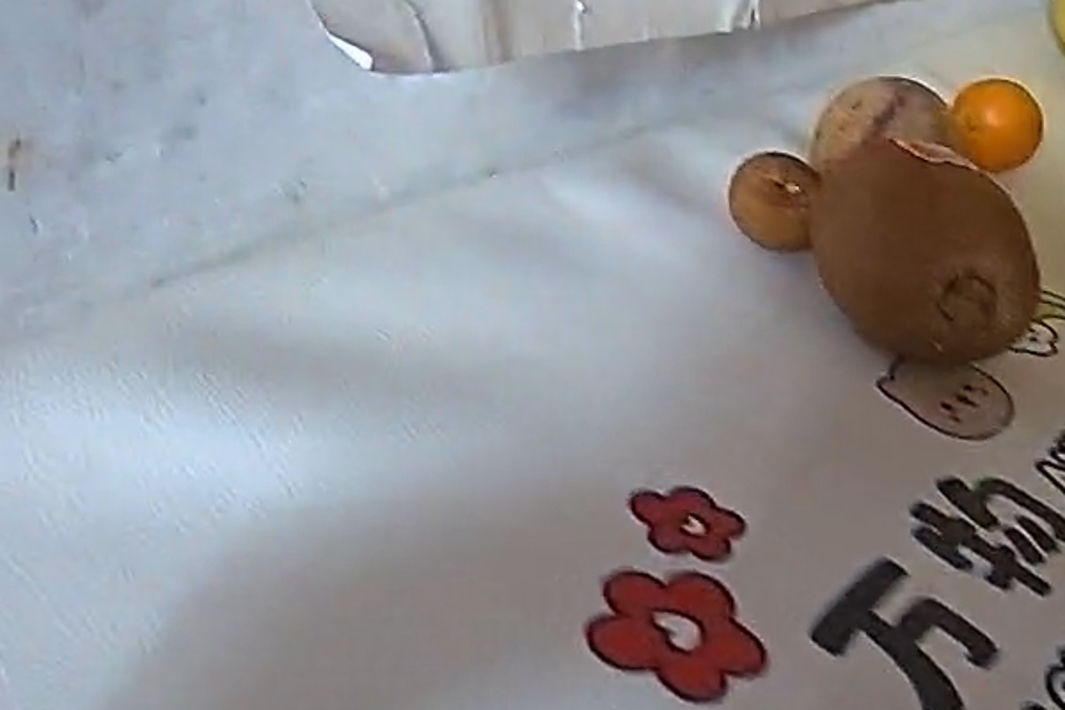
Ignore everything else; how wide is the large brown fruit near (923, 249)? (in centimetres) 5.8 cm.
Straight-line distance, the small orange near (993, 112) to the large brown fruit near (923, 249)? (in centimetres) 17.4 cm.
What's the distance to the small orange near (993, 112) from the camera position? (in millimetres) 419 mm.
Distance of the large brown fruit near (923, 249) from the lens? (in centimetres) 28.2 cm.
